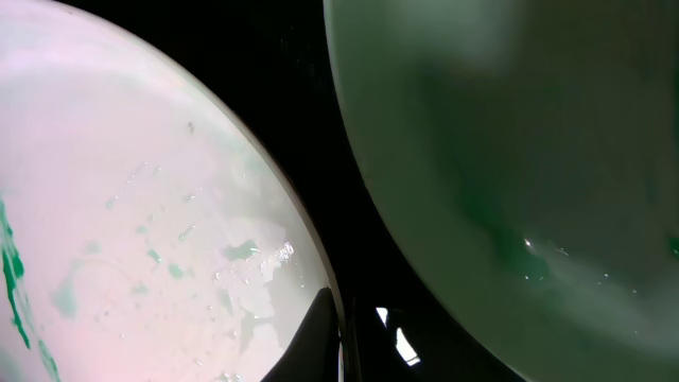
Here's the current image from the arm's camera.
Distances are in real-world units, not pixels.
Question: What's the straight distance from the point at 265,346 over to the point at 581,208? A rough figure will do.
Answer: Approximately 9cm.

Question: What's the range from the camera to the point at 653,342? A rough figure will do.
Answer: Approximately 8cm.

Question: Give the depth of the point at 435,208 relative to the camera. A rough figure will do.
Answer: Approximately 8cm.

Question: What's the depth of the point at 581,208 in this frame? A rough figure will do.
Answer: Approximately 8cm.

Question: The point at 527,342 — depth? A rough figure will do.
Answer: Approximately 8cm.

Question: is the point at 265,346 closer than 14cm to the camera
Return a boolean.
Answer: True

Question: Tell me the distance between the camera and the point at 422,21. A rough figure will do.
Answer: Approximately 8cm.

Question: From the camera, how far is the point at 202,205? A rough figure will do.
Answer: Approximately 10cm.

